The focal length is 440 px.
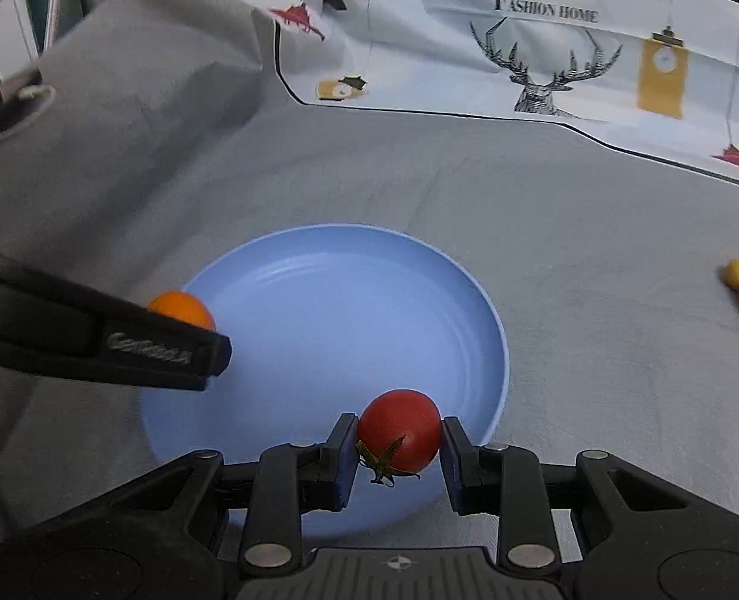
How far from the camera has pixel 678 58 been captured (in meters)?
0.384

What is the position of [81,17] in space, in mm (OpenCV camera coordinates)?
(-549, -532, 577)

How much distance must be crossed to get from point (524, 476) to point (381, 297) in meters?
0.196

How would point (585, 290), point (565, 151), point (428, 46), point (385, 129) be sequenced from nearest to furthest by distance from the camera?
1. point (585, 290)
2. point (565, 151)
3. point (385, 129)
4. point (428, 46)

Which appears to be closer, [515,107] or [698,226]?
[698,226]

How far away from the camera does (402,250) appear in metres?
0.281

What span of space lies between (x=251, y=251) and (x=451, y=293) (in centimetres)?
13.1

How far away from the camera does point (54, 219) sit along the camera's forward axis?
26.3 centimetres

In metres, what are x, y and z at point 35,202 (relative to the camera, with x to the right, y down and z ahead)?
(-0.237, -0.071, 0.244)

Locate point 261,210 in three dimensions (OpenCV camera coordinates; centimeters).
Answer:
(-8.8, -7.3, 35.0)

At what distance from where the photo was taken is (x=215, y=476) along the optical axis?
3.21 inches

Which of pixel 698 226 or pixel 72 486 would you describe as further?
pixel 698 226

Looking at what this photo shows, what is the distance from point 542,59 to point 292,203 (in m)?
0.367

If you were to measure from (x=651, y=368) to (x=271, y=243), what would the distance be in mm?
254

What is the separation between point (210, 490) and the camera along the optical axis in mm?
77

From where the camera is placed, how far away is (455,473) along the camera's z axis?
97mm

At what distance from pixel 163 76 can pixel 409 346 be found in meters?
0.306

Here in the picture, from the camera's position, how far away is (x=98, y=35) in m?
0.292

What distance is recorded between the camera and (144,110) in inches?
12.14

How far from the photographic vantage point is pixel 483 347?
0.231 metres

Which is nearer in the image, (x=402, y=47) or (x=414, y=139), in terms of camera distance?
(x=414, y=139)

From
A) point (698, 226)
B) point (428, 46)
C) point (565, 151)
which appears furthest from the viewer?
point (428, 46)

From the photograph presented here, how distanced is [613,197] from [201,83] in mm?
379
